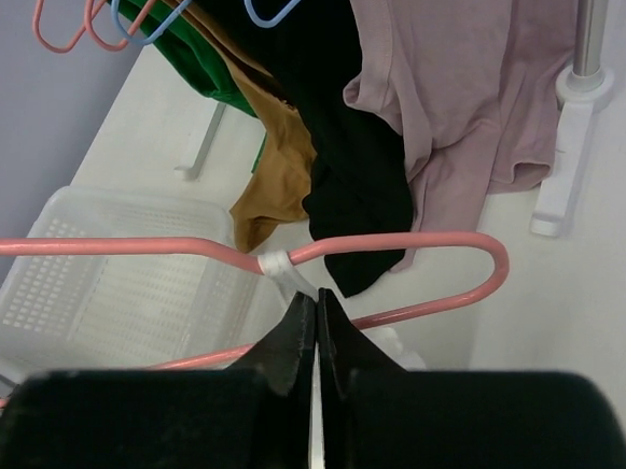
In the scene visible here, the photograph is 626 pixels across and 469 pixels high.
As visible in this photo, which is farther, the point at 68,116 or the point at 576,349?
the point at 68,116

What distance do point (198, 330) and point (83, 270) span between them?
0.324 m

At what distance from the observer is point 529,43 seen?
0.476 m

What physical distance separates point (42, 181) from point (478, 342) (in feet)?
2.705

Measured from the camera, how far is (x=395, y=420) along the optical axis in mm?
31

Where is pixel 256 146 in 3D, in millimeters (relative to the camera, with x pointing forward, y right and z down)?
(650, -85, -134)

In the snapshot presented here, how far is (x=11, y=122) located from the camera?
756mm

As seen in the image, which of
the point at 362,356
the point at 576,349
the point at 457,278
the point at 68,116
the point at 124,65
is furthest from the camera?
the point at 124,65

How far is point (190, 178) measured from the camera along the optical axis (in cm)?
67.0

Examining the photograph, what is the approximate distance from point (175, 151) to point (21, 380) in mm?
404

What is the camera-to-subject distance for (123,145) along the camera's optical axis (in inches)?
31.18

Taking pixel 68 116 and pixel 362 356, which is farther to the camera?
pixel 68 116

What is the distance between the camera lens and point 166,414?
32 millimetres

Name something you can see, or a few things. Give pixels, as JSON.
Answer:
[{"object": "hanger", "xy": [403, 243]}]

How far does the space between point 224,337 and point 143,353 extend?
0.429 ft

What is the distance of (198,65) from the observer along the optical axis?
0.470 m

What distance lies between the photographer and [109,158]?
2.610ft

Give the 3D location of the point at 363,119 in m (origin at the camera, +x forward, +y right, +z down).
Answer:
(0.421, 0.050, -0.114)
